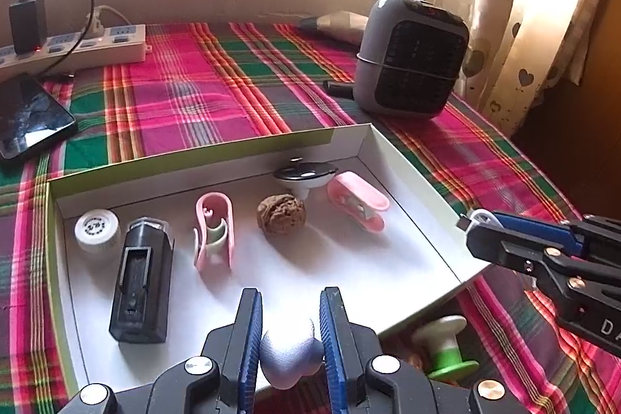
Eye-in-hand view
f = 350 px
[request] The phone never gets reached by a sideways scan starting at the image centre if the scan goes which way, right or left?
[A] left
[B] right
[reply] [B] right
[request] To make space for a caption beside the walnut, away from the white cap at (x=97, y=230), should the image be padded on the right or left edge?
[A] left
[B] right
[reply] [B] right
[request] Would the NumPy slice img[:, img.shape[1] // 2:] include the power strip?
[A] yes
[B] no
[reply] [B] no
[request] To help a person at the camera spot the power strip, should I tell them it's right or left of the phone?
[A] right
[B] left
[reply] [A] right
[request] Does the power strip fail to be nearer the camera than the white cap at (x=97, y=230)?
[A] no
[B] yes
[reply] [B] yes
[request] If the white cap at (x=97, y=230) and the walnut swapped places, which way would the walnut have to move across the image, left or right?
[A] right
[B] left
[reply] [B] left
